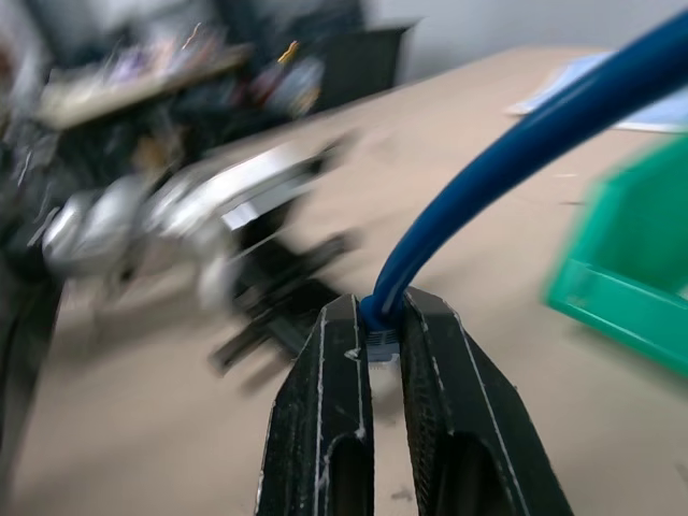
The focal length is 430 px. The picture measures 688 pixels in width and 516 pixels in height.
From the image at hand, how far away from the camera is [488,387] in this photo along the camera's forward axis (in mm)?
64

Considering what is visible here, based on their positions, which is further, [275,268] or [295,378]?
[275,268]

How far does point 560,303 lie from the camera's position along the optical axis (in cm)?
20.3

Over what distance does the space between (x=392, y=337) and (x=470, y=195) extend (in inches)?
1.52

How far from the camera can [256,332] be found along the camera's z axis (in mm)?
234

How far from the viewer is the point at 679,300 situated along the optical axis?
0.171 m

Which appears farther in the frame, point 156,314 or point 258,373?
point 156,314

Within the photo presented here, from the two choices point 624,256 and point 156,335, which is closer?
point 624,256

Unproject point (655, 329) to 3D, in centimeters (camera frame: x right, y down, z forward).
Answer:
(13.6, 3.1, 18.0)

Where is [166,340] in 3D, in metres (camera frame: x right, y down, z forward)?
(-0.129, 0.062, 0.318)

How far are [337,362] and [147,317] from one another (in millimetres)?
322

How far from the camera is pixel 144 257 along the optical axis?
307 millimetres

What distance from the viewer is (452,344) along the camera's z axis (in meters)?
0.072

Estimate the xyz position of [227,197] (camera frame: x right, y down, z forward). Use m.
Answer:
(-0.052, -0.029, 0.201)

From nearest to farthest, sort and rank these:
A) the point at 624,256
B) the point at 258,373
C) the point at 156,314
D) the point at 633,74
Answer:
1. the point at 633,74
2. the point at 624,256
3. the point at 258,373
4. the point at 156,314

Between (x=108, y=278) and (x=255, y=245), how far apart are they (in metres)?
0.141

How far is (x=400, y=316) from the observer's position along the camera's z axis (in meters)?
0.087

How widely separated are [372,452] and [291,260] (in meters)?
0.189

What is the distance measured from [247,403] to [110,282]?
15.3 centimetres

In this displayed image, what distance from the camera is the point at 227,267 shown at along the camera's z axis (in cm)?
23.1

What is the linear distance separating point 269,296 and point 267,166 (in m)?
0.069

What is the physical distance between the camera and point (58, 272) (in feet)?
0.948

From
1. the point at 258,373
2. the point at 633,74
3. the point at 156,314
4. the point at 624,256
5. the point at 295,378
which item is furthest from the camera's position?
the point at 156,314
